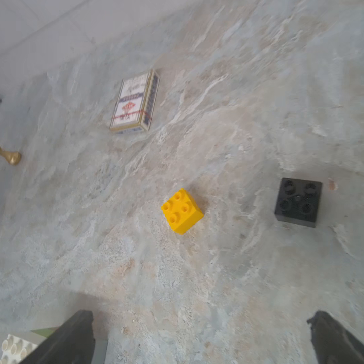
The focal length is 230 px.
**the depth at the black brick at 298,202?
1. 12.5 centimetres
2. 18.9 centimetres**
2.

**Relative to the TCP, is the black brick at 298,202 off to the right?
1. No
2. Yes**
2.

